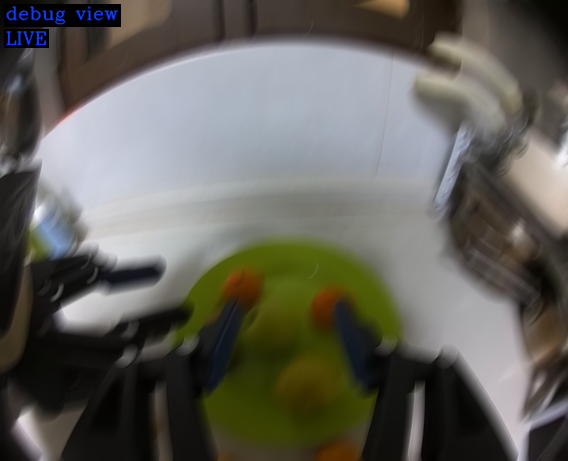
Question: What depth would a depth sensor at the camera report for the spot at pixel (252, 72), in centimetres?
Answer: 19.7

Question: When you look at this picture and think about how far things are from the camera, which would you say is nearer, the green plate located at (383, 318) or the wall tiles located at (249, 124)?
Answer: green plate

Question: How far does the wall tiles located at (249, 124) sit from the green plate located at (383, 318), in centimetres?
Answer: 27.4

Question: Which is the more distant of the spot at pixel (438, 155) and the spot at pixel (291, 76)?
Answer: spot at pixel (438, 155)

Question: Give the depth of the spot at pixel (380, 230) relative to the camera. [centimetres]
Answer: 30.4

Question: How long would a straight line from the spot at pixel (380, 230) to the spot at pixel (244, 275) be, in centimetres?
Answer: 21.0

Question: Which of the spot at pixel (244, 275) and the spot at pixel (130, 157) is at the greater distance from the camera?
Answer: spot at pixel (130, 157)

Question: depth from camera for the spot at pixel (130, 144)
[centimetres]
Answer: 23.8

